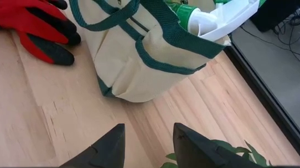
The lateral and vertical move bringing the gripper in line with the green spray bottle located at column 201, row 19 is 6.0 centimetres to the right and 6.9 centimetres up.
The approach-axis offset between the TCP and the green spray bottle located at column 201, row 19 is 10.8 centimetres.
